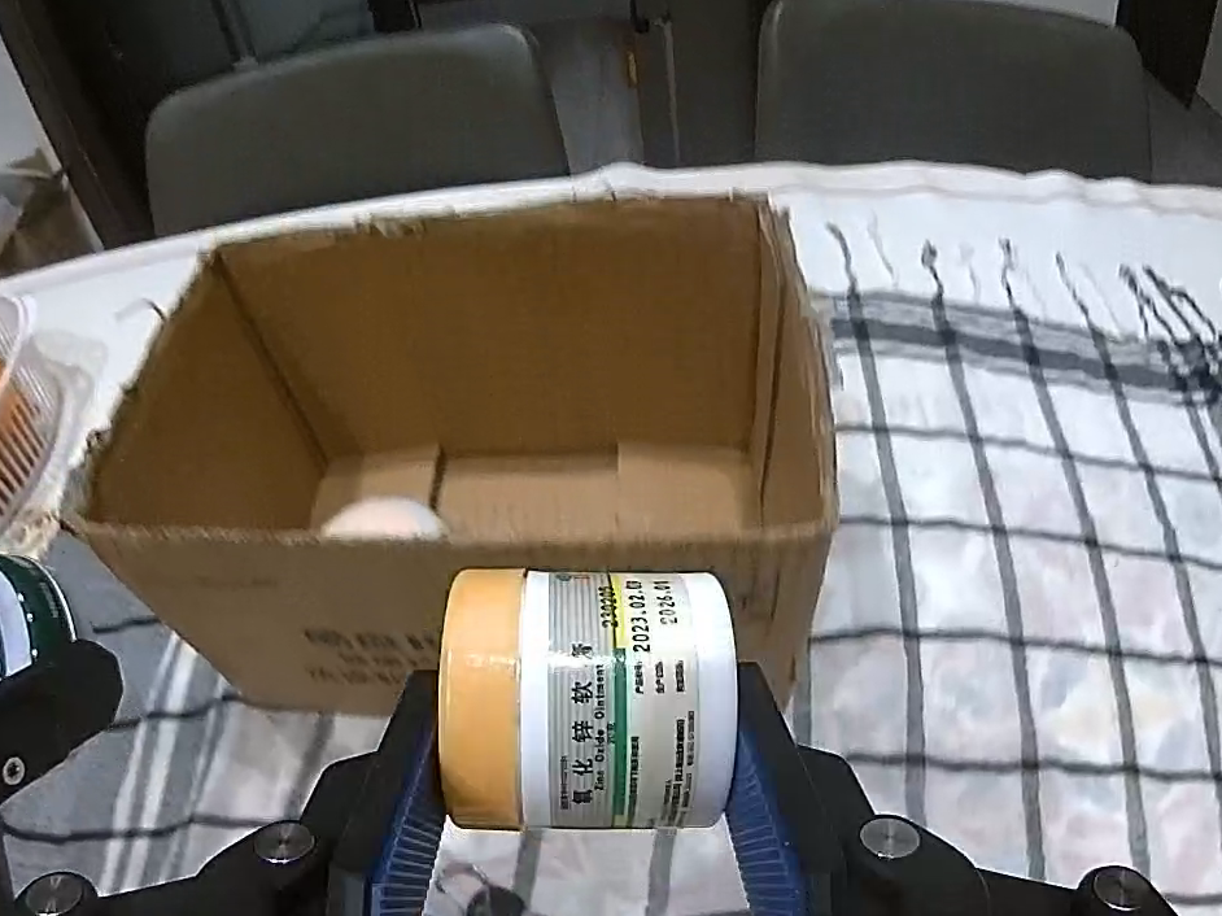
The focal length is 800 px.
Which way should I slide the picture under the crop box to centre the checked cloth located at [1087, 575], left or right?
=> left
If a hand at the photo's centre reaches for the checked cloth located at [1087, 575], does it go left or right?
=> right
